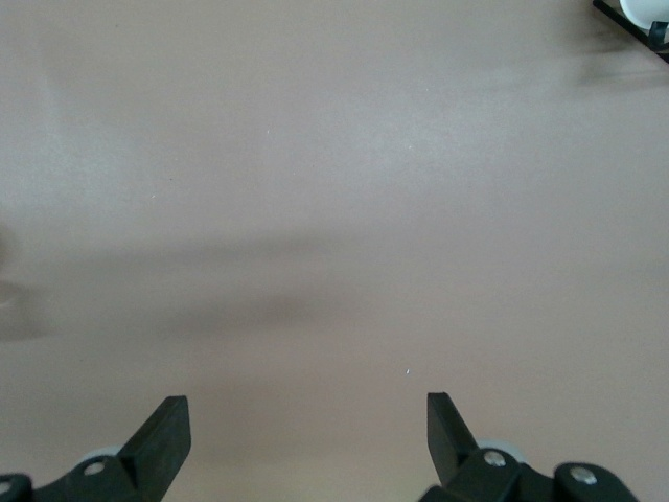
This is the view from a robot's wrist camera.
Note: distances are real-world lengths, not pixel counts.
point (97, 194) to point (121, 35) dist:
217 mm
point (583, 129) z-depth:
534 mm
range to point (97, 194):
571 mm
point (297, 61) distance from viewpoint:
532 mm
lens-to-point (572, 475) distance:
96 mm
point (121, 35) camera distance:
533 mm
